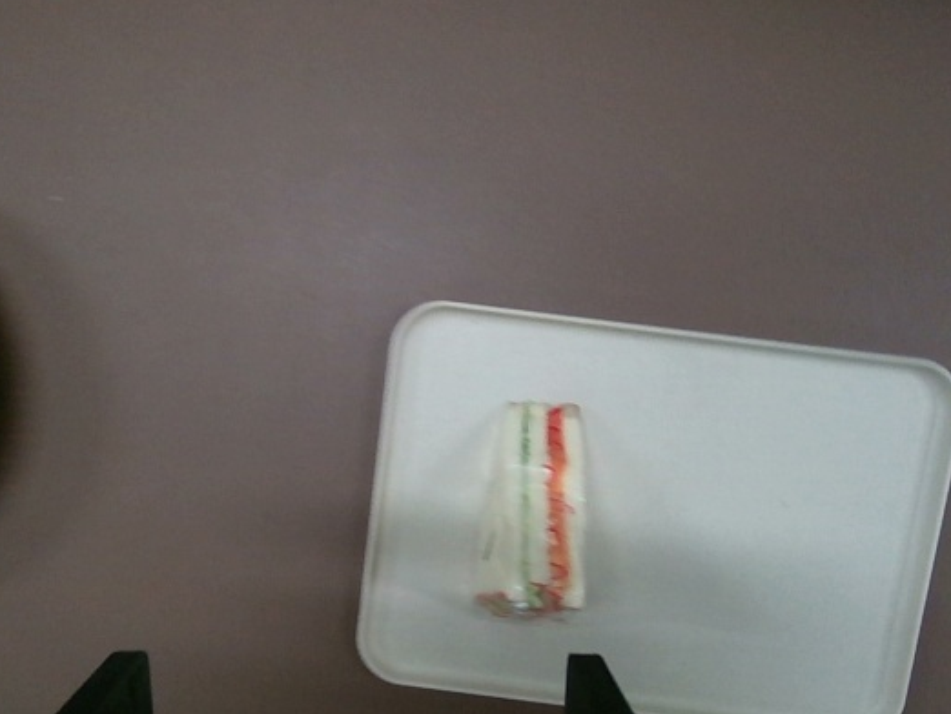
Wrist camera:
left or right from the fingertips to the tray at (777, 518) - right
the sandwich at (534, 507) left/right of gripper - right
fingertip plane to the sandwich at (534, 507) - 0.281 m
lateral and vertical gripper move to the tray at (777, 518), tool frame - right by 0.257 m, down by 0.055 m
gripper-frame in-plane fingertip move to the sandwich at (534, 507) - right by 0.088 m, down by 0.040 m
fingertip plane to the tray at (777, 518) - 0.305 m
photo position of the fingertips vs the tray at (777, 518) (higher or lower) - lower
